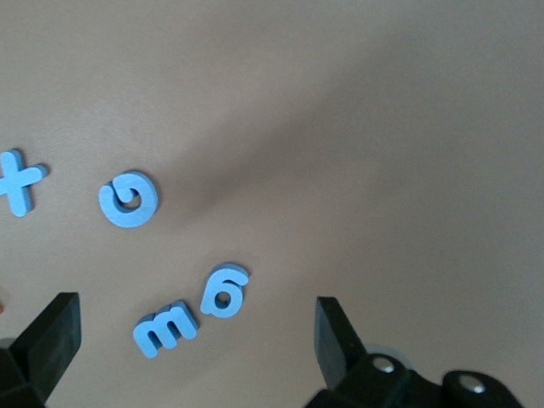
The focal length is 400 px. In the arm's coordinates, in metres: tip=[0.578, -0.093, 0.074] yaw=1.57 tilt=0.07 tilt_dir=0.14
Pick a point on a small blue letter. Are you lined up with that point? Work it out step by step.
Small blue letter: at (227, 278)
Going straight down, the gripper lands at: (204, 246)
Offset right in the image ~ 0.013 m
Offset up in the image ~ -0.019 m
Image right, in the arm's axes = (cos(yaw), sin(yaw)) = (cos(1.57), sin(1.57)) = (0.001, 1.000)
Image up, in the arm's axes = (-sin(yaw), cos(yaw)) = (-1.000, 0.001)
Move = offset right * image right + offset up * image up = 0.013 * (0.001, 1.000) + (-0.019) * (-1.000, 0.001) = (0.019, 0.013) m
New position = tip + move = (0.578, -0.093) + (0.019, 0.013) = (0.597, -0.080) m
Length of the move = sqrt(0.019**2 + 0.013**2) = 0.023 m
Lined up (within 0.02 m)? 0.023 >= 0.02, so no
